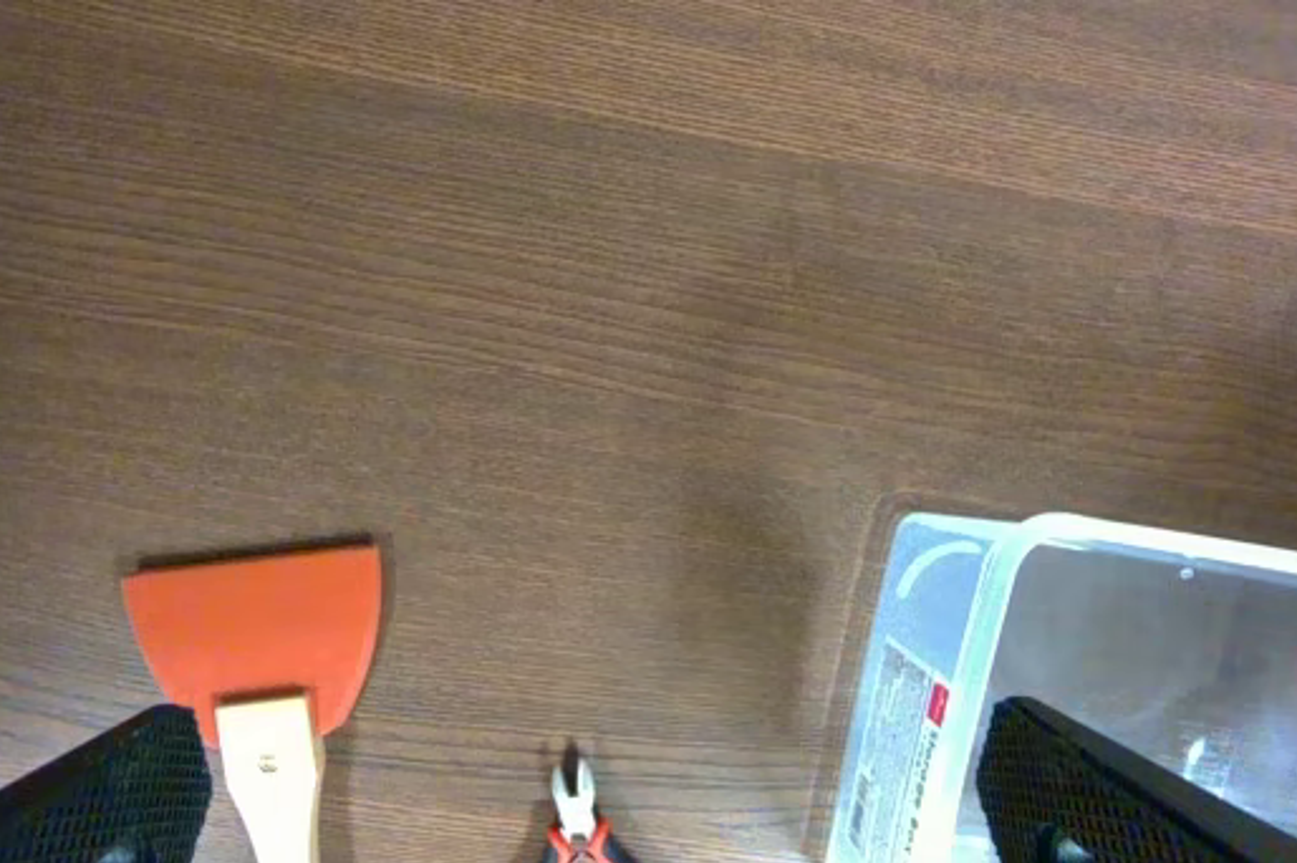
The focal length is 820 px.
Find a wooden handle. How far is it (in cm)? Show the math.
Location: (271, 743)
Edges: (241, 811), (318, 798)
Size in pixels = sqrt((318 - 241)**2 + (811 - 798)**2) = 78 px
Real size ~ 2.9 cm
Depth = focal length * real size / size in pixels = 820 * 2.9 / 78 = 30.5 cm
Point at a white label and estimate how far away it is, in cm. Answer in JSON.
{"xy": [909, 692], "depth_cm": 28.3}
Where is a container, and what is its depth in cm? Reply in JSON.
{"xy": [1184, 634], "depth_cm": 34.4}
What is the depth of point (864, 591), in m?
0.336
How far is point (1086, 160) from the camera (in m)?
0.332
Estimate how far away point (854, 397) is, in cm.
33.1
